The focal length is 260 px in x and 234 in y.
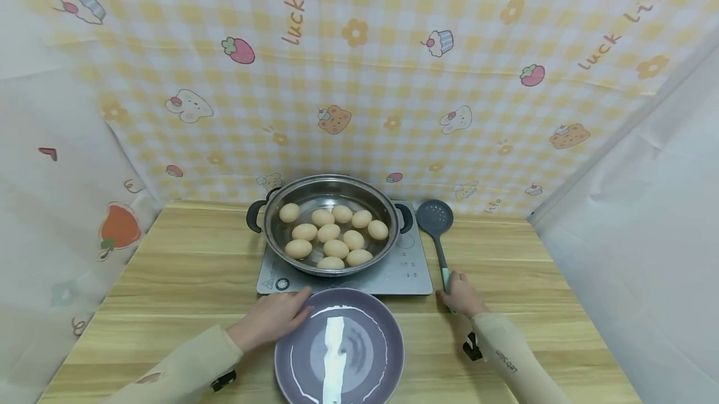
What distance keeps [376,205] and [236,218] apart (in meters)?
0.345

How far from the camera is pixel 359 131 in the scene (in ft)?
1.774

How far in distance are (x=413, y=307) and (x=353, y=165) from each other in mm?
378

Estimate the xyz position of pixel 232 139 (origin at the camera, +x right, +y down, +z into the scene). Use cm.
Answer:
(-27.0, -14.3, 54.1)

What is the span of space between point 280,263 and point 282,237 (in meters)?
0.057

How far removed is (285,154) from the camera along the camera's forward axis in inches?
22.98

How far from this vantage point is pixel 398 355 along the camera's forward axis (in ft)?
1.396

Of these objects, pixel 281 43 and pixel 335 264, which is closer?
pixel 281 43

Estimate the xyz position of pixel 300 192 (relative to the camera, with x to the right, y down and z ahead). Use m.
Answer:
(-0.145, -0.023, 0.598)

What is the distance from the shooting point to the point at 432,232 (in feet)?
2.248

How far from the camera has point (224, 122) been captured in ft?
1.664

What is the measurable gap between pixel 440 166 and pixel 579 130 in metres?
0.291

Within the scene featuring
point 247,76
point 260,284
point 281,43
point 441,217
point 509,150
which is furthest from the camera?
point 441,217

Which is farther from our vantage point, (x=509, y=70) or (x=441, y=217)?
(x=441, y=217)

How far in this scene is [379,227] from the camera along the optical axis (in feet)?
1.848

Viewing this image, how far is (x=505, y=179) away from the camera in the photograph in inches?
26.81

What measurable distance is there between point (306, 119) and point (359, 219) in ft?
0.831

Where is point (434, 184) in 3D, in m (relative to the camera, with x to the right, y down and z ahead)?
(0.188, -0.049, 0.693)

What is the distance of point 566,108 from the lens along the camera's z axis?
530 millimetres

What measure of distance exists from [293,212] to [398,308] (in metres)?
0.326

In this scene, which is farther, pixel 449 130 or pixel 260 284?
pixel 449 130

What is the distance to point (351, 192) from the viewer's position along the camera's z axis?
2.052 feet

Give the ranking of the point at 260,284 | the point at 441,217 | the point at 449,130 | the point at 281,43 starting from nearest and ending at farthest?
the point at 281,43
the point at 260,284
the point at 449,130
the point at 441,217
